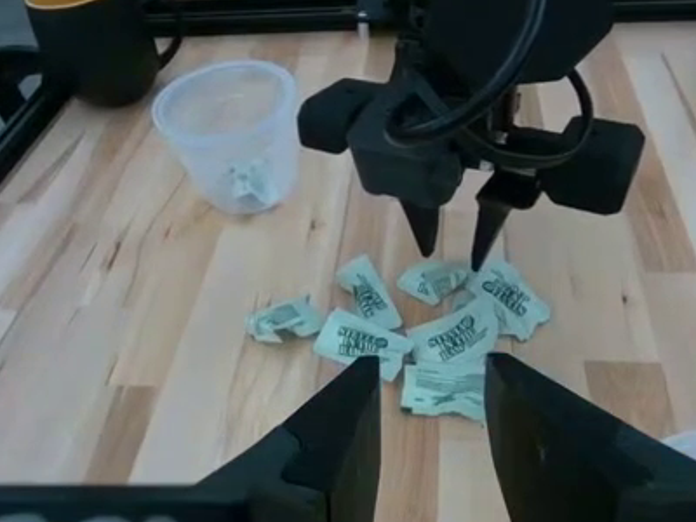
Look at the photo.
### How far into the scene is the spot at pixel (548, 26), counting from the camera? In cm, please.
~19.1 cm.

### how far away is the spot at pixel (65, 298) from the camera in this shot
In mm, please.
~423 mm.

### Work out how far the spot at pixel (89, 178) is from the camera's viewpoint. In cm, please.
~52.1 cm.

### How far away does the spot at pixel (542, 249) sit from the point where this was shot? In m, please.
~0.404 m.

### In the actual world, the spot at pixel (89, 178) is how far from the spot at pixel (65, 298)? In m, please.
~0.143 m.

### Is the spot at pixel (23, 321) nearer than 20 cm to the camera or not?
No.

